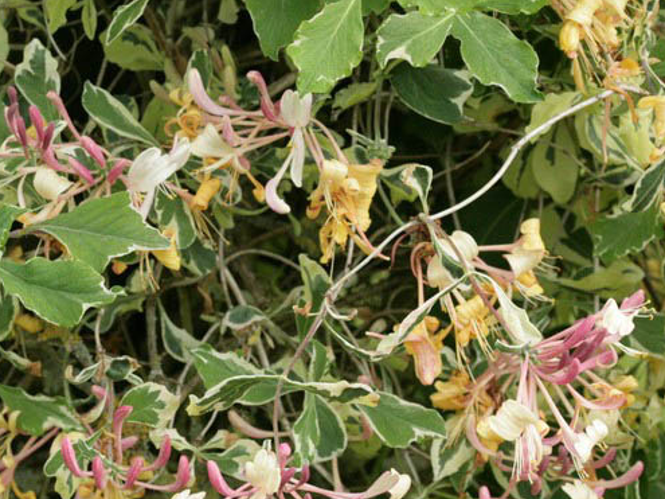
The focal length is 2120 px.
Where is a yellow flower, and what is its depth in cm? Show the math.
Location: (344, 203)
Edge pixels: (325, 262), (355, 163)
Span in pixels = sqrt((355 - 325)**2 + (262 - 163)**2) = 103 px
Actual span ~ 4.2 cm
Depth = focal length * actual span / span in pixels = 2120 * 4.2 / 103 = 86.4 cm
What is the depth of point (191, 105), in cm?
90.3
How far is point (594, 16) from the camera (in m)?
0.892
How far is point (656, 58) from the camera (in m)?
0.921
